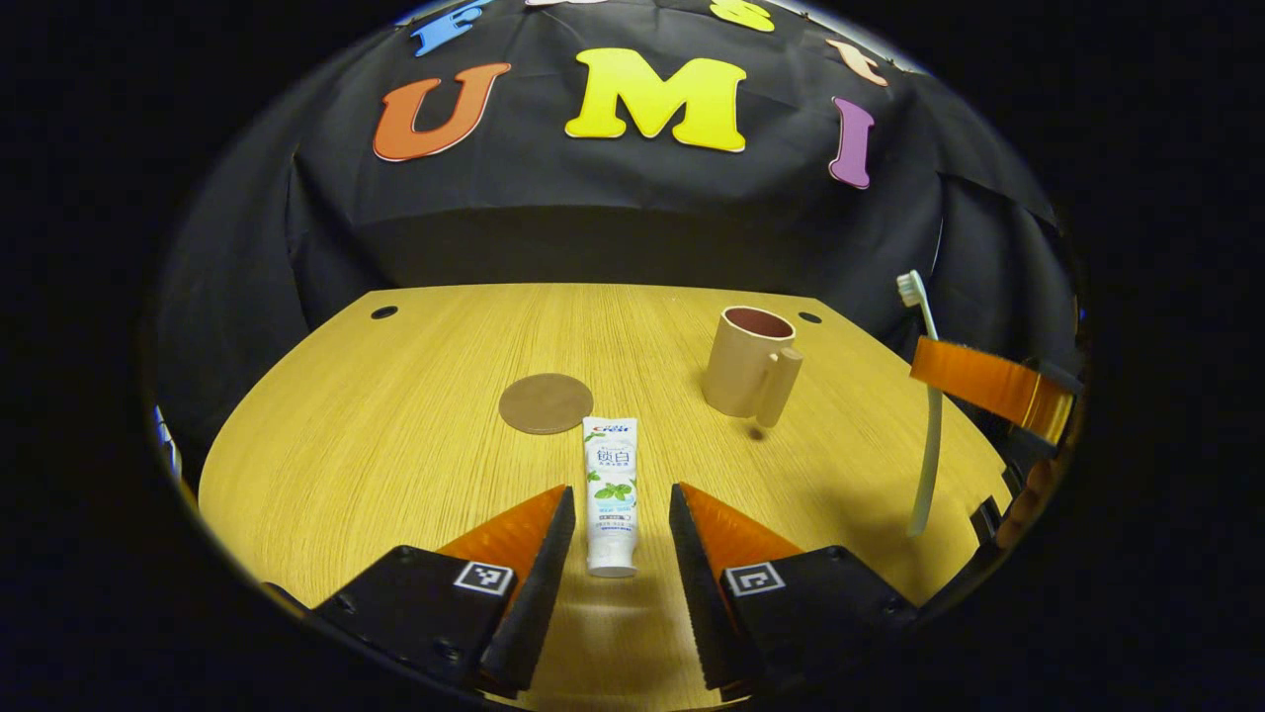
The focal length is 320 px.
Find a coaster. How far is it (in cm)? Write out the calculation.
Pixel: (546, 402)
Edges: (498, 403), (593, 403)
Size in pixels = 593 - 498 = 95 px
Physical size ~ 9.4 cm
Depth = focal length * physical size / size in pixels = 320 * 9.4 / 95 = 31.7 cm
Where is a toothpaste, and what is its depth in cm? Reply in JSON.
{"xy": [610, 494], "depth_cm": 18.2}
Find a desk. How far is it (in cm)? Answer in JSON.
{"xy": [395, 445], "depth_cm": 21.9}
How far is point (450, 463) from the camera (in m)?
0.218
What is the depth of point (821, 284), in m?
0.721
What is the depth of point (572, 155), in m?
0.478
